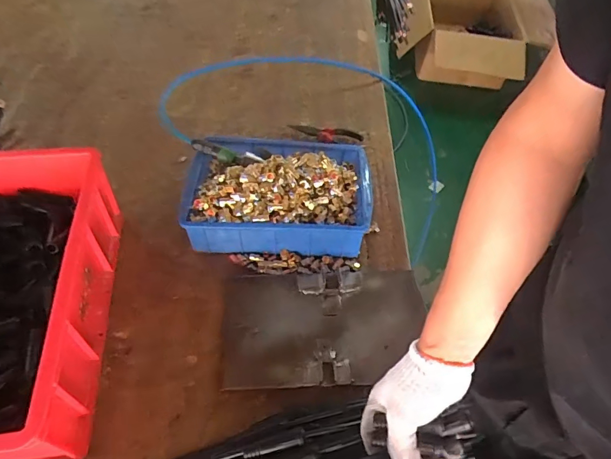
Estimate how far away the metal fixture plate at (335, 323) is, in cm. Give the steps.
Edges: (221, 331), (423, 324)
True size ≈ 29.3 cm
Size in the image = √((423 − 221)² + (331 − 324)²) = 202 px
Focal length ≈ 420 px
Distance from the camera = focal length × true size / size in the image = 420 × 29.3 / 202 = 60.9 cm
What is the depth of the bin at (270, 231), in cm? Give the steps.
Edges: (182, 192), (373, 200)
True size ≈ 32.4 cm
Size in the image = √((373 − 182)² + (200 − 192)²) = 191 px
Distance from the camera = focal length × true size / size in the image = 420 × 32.4 / 191 = 71.2 cm
